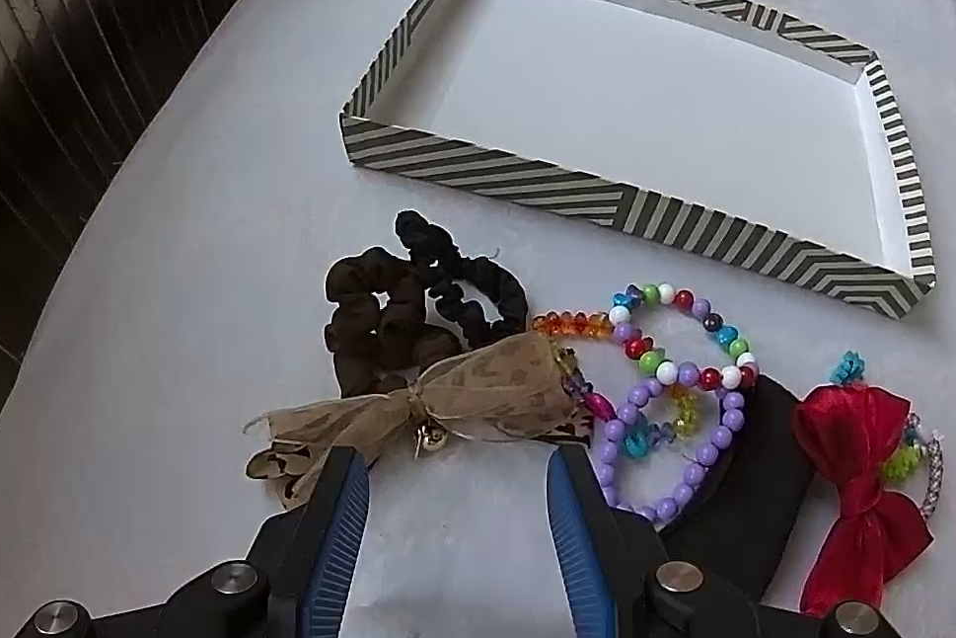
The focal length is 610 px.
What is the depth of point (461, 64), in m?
0.371
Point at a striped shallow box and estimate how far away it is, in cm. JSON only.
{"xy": [396, 149], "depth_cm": 30.5}
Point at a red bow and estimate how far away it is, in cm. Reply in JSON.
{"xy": [850, 430], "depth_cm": 21.4}
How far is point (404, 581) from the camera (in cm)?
22.1
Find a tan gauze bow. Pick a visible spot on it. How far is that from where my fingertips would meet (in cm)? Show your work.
Where the fingertips would meet: at (458, 464), depth ≈ 13.1 cm
Tan gauze bow: at (505, 390), depth ≈ 23.3 cm
Forward = object depth − fingertip depth = 23.3 − 13.1 = 10.2 cm
Right of the fingertips ≈ 1.8 cm
Down from the fingertips ≈ -0.2 cm
Straight-line distance = √(forward² + right² + down²) = √(10.2² + 1.8² + (-0.2)²) = 10.4 cm
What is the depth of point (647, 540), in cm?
8.8
